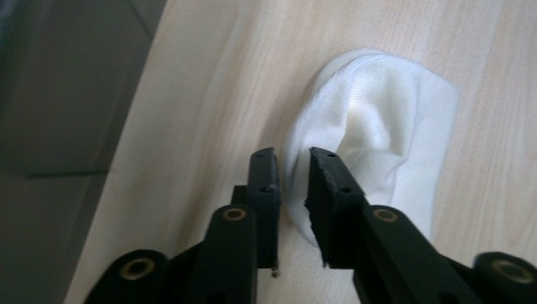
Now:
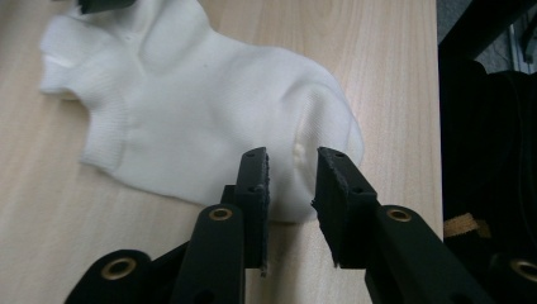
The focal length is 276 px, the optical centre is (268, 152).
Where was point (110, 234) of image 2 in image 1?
[336, 274]
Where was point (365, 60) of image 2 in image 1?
out of view
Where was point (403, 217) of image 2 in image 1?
on the gripper
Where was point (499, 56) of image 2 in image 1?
out of view
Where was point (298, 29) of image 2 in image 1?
[522, 80]
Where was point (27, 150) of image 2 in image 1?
hidden
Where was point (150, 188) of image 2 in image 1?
hidden
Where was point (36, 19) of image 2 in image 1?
[268, 44]
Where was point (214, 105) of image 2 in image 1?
[431, 160]
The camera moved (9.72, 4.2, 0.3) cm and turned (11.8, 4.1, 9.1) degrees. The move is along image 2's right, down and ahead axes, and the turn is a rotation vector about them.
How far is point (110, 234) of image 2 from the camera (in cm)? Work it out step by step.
In image 1: (336, 274)
Lens distortion: small
Without the rotation = (336, 274) rotated by (-11.8, -4.1, -9.1) degrees = (347, 334)
Parallax in x = 347 - 110 = 237 px
Pixels from centre = 347 - 268 = 79 px
Depth = (focal length · move right - pixels from centre · move ahead) / parallax = (276 · 9.72 - 79 · 0.3) / 237 = (2682.72 - 23.7) / 237 = 2659.02 / 237 = 11.2 cm
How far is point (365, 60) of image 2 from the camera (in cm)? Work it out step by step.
In image 1: out of view, so can't triangulate
Depth ≈ 15.2 cm
